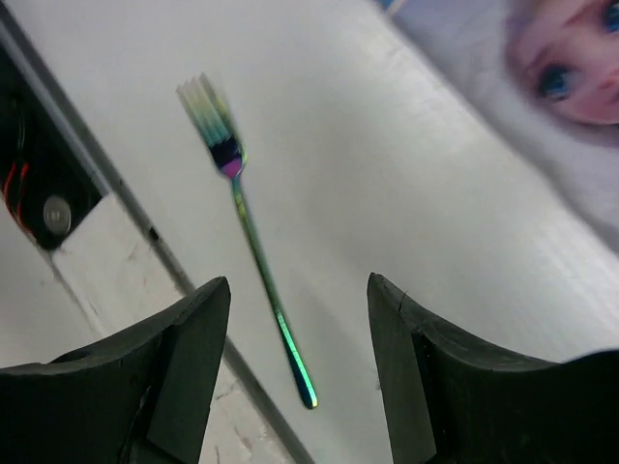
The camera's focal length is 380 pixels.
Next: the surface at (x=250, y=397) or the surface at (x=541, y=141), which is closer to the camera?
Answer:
The surface at (x=541, y=141) is closest.
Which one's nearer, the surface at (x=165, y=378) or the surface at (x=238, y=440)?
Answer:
It looks like the surface at (x=165, y=378) is nearer.
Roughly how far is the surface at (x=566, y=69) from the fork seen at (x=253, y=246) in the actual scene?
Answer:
Around 7.2in, point to point.
